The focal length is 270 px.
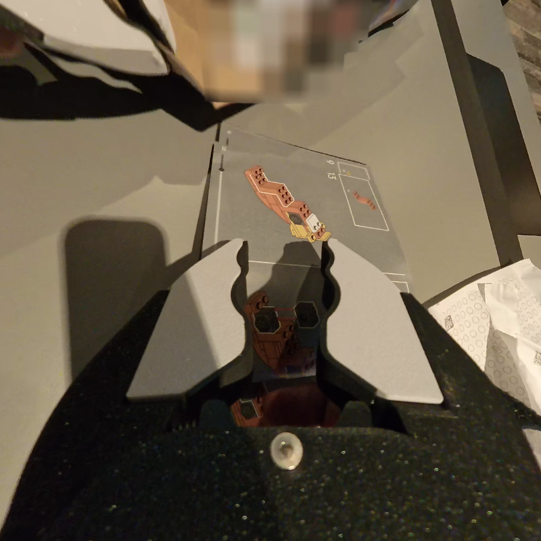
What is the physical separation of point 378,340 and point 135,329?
6.8 cm

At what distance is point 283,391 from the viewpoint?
0.140 metres

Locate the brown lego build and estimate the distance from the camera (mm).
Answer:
(273, 338), 136 mm

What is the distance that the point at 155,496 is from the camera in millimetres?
46

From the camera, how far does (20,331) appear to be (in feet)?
0.446

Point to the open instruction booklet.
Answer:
(341,239)

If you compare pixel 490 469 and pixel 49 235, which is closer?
pixel 490 469

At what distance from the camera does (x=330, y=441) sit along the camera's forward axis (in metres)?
0.052

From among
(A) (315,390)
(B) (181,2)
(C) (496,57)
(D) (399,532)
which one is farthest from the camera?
(C) (496,57)

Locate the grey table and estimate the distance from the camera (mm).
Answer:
(65, 165), 156 mm

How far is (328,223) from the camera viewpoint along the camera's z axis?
0.173 m

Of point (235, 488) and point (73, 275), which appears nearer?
point (235, 488)

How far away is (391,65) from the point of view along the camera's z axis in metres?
0.280

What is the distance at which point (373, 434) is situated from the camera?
0.052 metres

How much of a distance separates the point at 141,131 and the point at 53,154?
4.8 cm

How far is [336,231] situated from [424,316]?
97 millimetres

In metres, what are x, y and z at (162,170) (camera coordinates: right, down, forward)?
(-0.066, -0.063, 0.173)

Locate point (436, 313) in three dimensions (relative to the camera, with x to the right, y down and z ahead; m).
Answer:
(0.137, 0.034, 0.218)

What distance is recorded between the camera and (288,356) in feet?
0.449

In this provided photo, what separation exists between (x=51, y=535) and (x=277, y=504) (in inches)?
1.30
